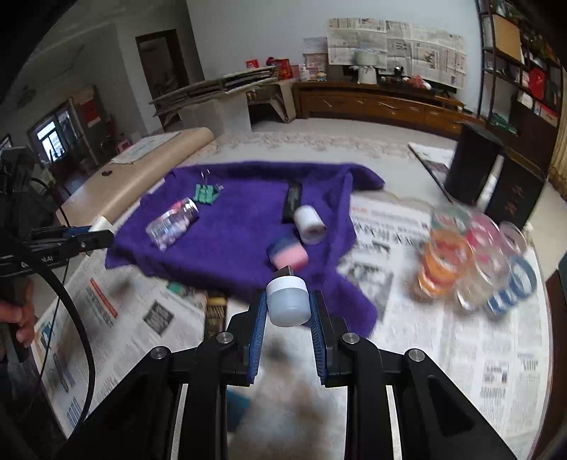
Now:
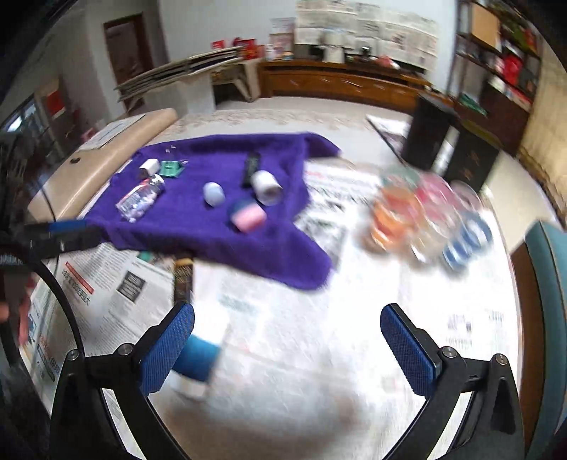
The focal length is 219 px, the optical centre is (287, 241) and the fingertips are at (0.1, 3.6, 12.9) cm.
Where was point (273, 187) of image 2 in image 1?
[317, 225]
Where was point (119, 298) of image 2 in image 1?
[144, 328]
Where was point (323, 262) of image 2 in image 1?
[369, 315]
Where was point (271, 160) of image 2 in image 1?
[314, 192]
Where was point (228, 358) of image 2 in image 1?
[260, 408]
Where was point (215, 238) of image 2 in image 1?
[251, 277]
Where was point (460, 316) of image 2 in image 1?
[497, 365]
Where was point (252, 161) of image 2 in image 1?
[293, 192]
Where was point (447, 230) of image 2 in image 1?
[494, 276]
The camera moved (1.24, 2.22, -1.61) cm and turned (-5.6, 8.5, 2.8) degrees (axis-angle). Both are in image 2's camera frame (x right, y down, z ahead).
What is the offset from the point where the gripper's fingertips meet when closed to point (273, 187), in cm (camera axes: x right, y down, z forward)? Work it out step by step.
In image 1: (317, 225)
Lens distortion: too large to triangulate
Depth by eye ≈ 24.1 cm
Right of the camera ≈ -1.6 cm
Down from the camera ≈ -6.2 cm
From the fingertips = (right, down, depth) - fingertips = (-1.6, -6.2, 24.1) - (0.1, 3.6, 12.9) = (-1.7, -9.8, 11.2) cm
Between the fingers? no
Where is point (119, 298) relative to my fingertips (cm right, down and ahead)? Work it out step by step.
In image 1: (144, 328)
Lens distortion: too large to triangulate
Depth by eye ≈ 19.4 cm
Right of the camera ≈ -19.8 cm
Down from the camera ≈ 6.7 cm
From the fingertips = (right, down, depth) - fingertips = (-19.8, 6.7, 19.4) - (0.1, 3.6, 12.9) = (-19.9, 3.1, 6.5) cm
Between the fingers? no
